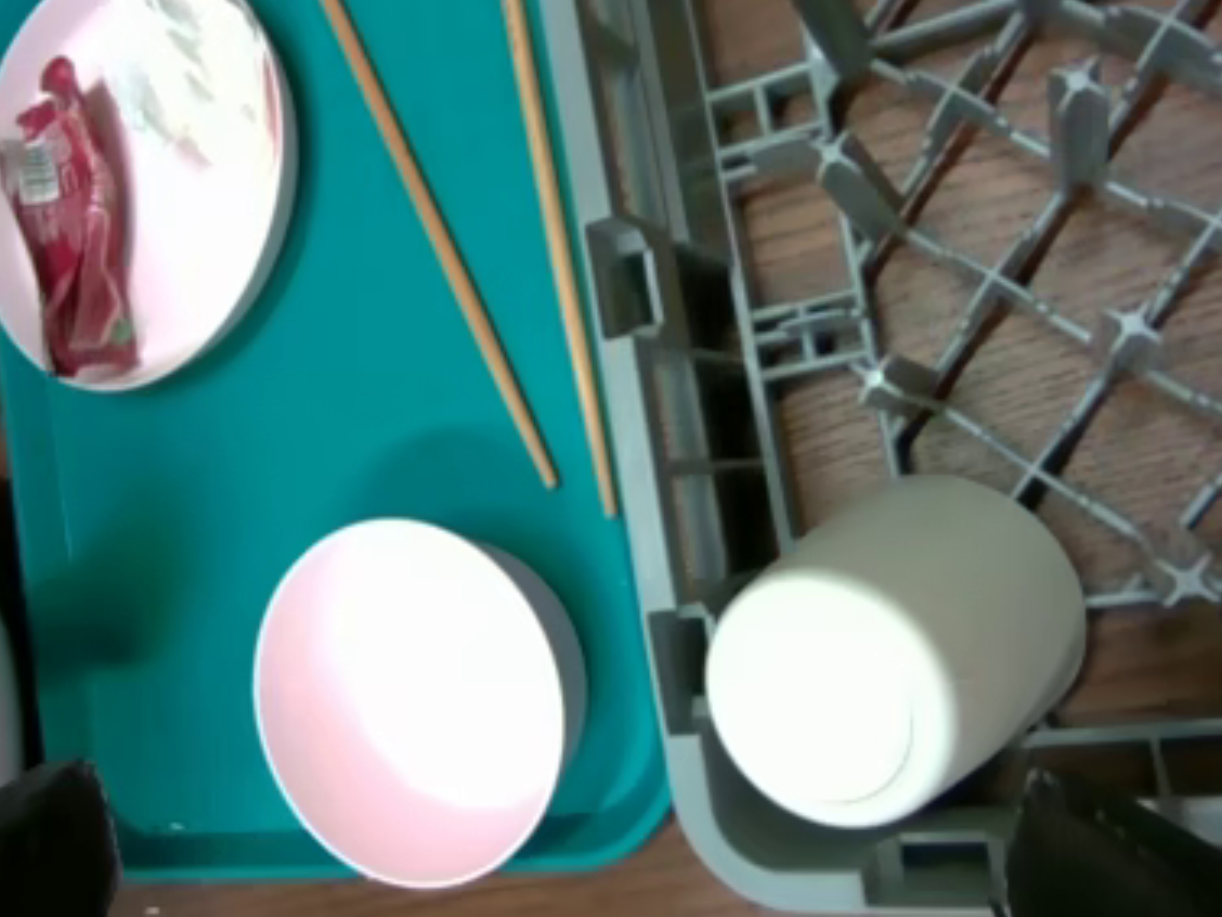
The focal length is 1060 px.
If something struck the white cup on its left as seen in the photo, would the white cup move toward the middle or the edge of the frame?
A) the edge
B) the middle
A

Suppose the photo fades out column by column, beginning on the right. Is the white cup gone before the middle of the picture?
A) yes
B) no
A

